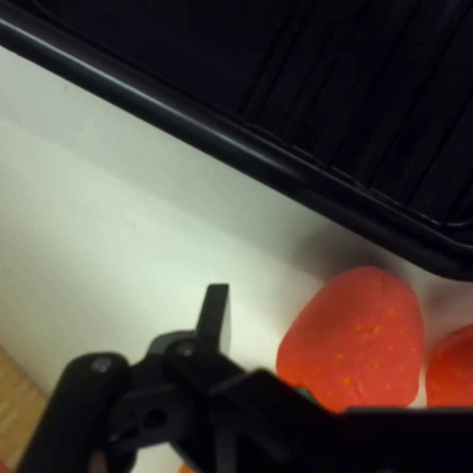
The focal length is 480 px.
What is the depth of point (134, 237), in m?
0.20
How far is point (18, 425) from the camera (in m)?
0.18
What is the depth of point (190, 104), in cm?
16.9
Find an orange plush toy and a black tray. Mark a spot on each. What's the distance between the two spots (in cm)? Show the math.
Orange plush toy: pixel (351, 347), depth ≈ 16.1 cm
Black tray: pixel (453, 120), depth ≈ 18.9 cm
Gap across the image ≈ 9.4 cm
Depth gap = 18.9 - 16.1 = 2.8 cm
Distance = √(gap across the image² + depth gap²) = √(9.4² + 2.8²) = 9.8 cm
